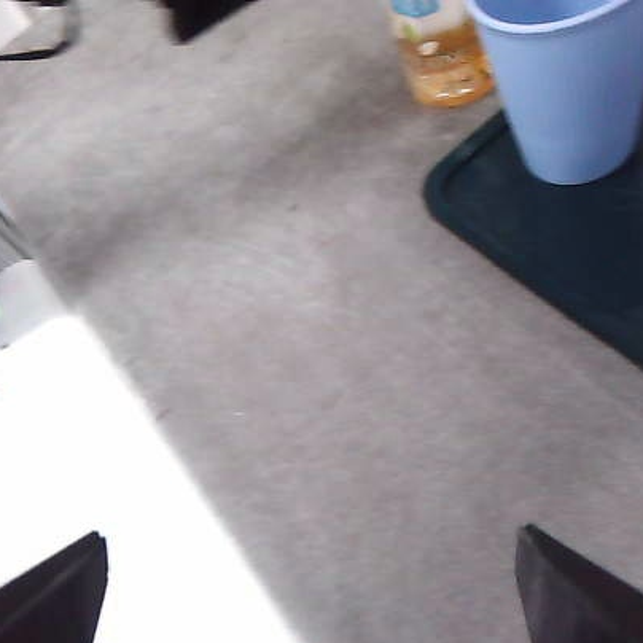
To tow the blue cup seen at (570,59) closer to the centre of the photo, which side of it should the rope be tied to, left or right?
Left
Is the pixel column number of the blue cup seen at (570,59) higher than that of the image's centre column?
Yes
